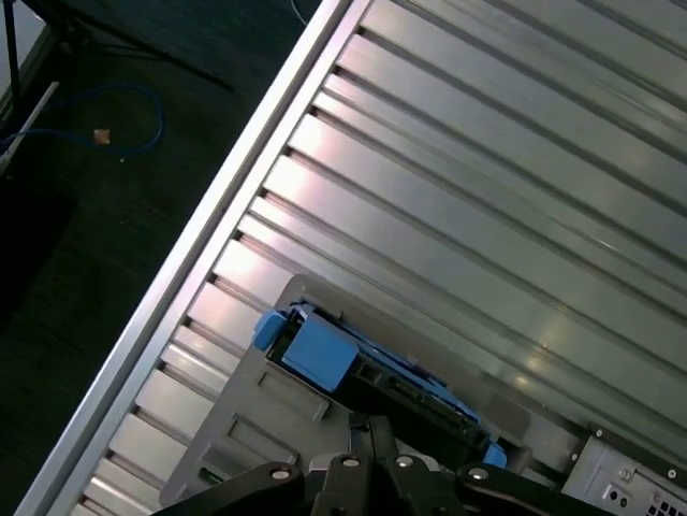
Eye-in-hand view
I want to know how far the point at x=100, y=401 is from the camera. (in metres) around 0.330 m
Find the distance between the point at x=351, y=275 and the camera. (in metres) around 0.338 m
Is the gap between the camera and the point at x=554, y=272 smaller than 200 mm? no
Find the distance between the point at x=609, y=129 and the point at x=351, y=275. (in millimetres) around 243 mm
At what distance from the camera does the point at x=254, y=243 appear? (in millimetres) around 345 mm
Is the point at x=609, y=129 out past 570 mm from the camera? no
